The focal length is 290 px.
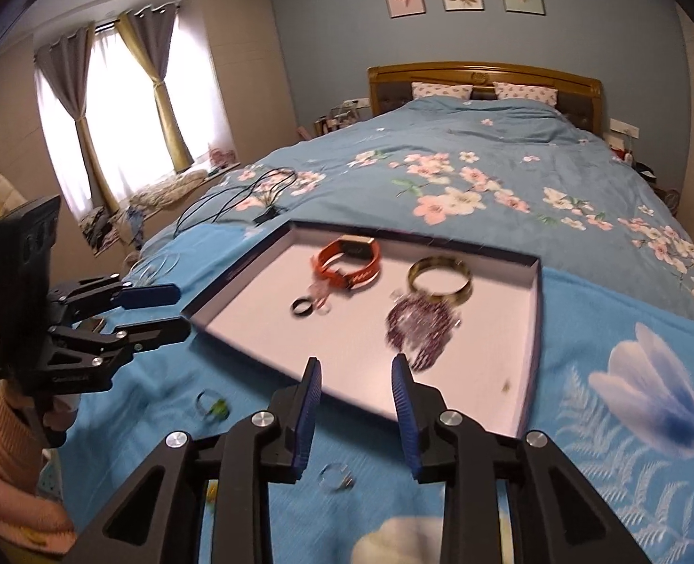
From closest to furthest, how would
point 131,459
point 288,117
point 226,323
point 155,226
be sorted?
point 131,459 → point 226,323 → point 155,226 → point 288,117

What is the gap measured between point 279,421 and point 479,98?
2174 mm

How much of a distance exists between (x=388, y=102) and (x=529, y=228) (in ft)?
6.71

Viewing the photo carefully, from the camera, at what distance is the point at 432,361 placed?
0.20 metres

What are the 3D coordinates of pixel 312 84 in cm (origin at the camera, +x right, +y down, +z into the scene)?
(-34.7, -190.9, 230.7)

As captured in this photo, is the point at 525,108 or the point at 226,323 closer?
the point at 226,323

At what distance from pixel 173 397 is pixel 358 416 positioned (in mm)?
170

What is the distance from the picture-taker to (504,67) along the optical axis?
1356mm

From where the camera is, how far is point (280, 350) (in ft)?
0.78

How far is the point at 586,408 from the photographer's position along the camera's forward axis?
0.13 m

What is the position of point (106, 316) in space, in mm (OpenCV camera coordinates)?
(-376, 48, 333)

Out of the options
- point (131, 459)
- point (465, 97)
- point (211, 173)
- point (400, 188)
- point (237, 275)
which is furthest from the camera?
point (211, 173)

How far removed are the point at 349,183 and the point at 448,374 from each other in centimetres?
53.1

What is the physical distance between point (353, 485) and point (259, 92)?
2.91 metres

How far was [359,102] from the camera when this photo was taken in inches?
86.36

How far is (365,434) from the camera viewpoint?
16.7cm

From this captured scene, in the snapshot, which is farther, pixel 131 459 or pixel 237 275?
pixel 237 275

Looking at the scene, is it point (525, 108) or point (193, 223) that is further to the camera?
point (525, 108)

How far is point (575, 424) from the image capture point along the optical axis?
130 mm

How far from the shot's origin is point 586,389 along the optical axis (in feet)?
0.48

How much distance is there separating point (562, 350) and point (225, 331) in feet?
1.00

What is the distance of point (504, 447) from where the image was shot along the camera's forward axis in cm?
6.0

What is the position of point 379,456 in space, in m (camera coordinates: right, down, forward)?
(0.020, 0.107, 0.153)
